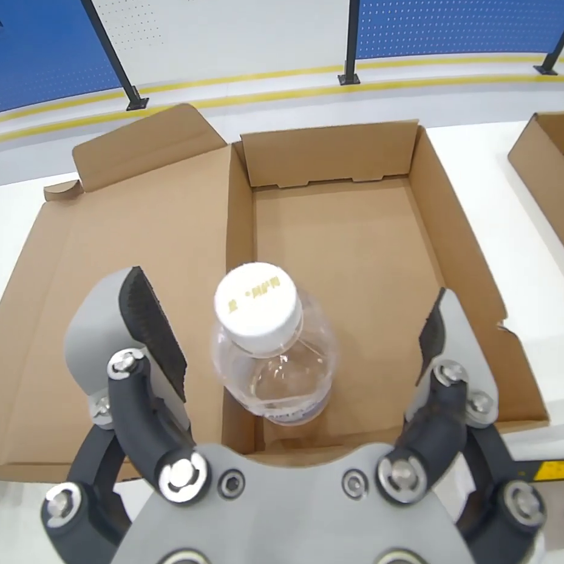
**Question:** The white cap at (258, 306) — how wide is it in reality? Round it. Write numbers in words.
**Answer:** Three centimetres

